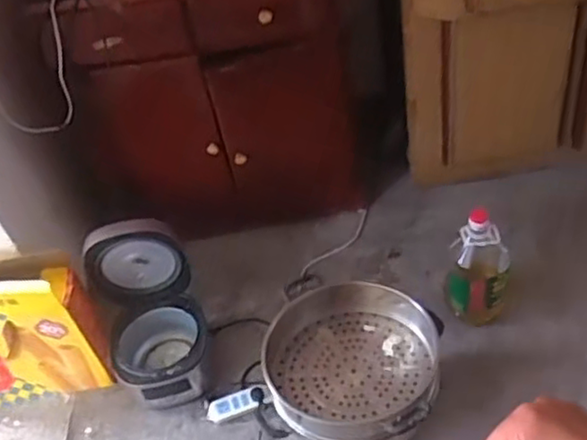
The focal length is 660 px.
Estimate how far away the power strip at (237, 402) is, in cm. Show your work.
Opposite edges: (206, 416), (269, 393)
True size ≈ 16.9 cm
Size in the image = sqrt((269 - 206)^2 + (416 - 393)^2) = 67 px
Depth = focal length * true size / size in the image = 660 * 16.9 / 67 = 166.5 cm
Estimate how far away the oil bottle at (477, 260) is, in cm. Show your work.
Opposite edges: (489, 213), (466, 324)
True size ≈ 29.5 cm
Size in the image = sqrt((489 - 466)^2 + (324 - 213)^2) = 113 px
Depth = focal length * true size / size in the image = 660 * 29.5 / 113 = 172.3 cm
